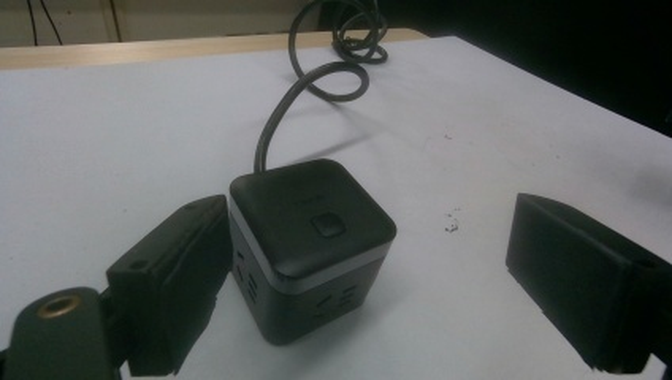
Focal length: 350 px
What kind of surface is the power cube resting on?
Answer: It is resting on a flat white tabletop.
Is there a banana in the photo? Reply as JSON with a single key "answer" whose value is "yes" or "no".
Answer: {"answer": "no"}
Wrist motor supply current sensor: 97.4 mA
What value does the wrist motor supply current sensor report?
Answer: The wrist motor supply current sensor reports 97.4 mA.
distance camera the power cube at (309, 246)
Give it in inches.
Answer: 5.3 inches from the camera.
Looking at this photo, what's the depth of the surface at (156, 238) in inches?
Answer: 2.6 inches from the camera.
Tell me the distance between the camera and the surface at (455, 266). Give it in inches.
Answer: Depth: 8.7 inches.
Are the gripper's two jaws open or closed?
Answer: The gripper's jaws are open.
